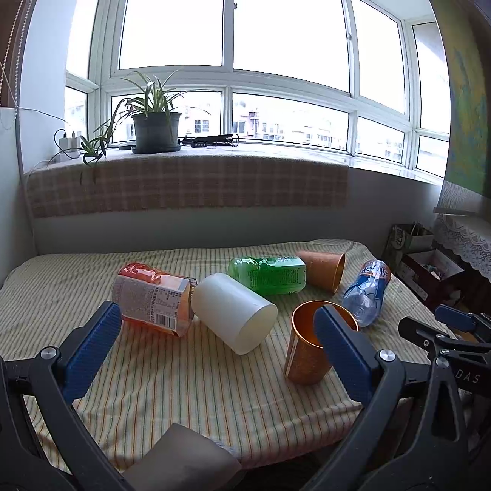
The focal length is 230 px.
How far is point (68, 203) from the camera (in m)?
0.519
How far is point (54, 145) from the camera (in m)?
0.605
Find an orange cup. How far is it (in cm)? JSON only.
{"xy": [324, 266], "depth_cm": 35.7}
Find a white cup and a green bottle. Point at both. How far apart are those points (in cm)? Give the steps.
White cup: at (234, 312), depth ≈ 24.9 cm
Green bottle: at (263, 275), depth ≈ 34.2 cm
Offset across the image ≈ 5.8 cm
Depth offset = 34.2 - 24.9 = 9.3 cm
Straight-line distance = √(offset across the image² + depth offset²) = √(5.8² + 9.3²) = 11.0 cm
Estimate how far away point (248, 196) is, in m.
0.585
